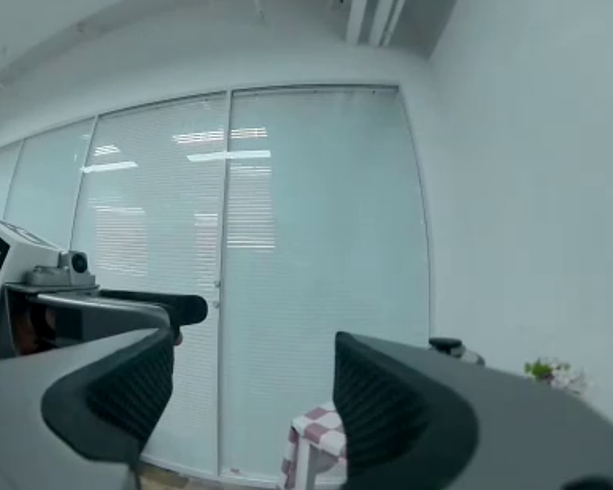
A string stretched from the spot at pixel 126,295 to the spot at pixel 212,88 would measure 151.5 centimeters.
The depth of the spot at pixel 134,70 is 121.3 centimeters.
Measured in 3D, the distance from the spot at pixel 221,333 to the spot at pixel 113,16 is 286.7 centimeters.
